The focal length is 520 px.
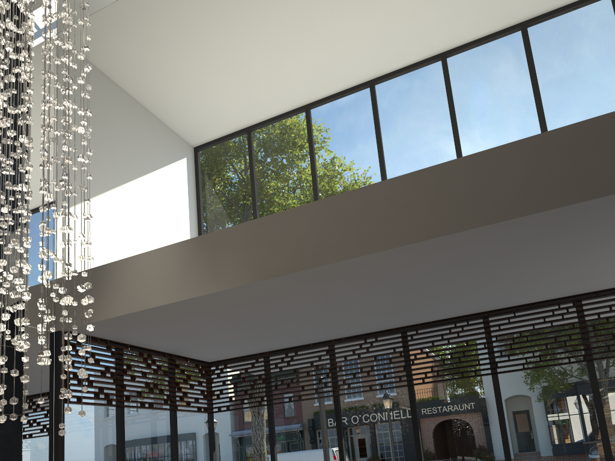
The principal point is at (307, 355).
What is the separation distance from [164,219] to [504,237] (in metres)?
4.41

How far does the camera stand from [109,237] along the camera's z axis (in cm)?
551

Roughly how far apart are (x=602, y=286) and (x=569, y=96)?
2124mm

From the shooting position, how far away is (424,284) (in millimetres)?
4279

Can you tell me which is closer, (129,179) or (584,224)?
(584,224)

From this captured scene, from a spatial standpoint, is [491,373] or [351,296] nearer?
[351,296]

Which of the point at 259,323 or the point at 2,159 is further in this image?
the point at 259,323

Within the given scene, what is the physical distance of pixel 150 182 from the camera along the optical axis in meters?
6.31

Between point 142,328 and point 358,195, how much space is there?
7.86ft

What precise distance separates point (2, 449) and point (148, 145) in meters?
4.08

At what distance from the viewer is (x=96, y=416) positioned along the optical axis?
16.2 feet

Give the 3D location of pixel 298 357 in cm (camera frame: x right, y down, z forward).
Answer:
(-11, 3, 623)

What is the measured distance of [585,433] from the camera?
16.0 ft

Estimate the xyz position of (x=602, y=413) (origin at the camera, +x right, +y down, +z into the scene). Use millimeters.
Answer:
(2745, 549, 4816)

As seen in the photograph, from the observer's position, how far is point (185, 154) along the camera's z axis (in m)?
7.12

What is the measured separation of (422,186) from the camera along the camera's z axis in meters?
3.43

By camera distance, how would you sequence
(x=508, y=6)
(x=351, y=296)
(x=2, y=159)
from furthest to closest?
(x=508, y=6) > (x=351, y=296) > (x=2, y=159)

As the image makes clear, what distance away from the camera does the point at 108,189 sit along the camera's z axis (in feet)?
18.4

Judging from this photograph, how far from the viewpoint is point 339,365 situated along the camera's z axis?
6.00 meters

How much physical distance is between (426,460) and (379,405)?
0.76 m

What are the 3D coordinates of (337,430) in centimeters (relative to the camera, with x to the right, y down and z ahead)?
(34, 86, 587)

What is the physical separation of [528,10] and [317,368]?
14.6 feet

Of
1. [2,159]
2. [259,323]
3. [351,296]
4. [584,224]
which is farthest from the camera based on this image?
[259,323]
